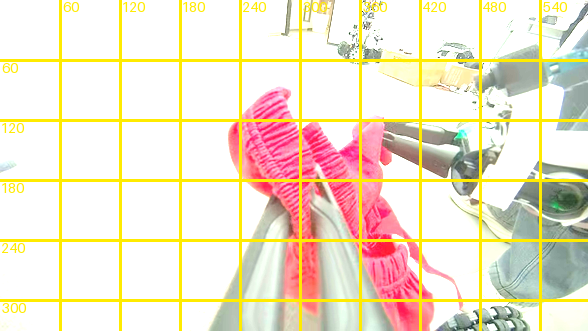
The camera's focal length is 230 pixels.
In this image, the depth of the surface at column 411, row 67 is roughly 7.3 feet.
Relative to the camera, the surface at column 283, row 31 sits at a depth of 12.6 feet.
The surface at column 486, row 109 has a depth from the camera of 6.4 feet.
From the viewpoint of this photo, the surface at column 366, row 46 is 9.6 feet away.
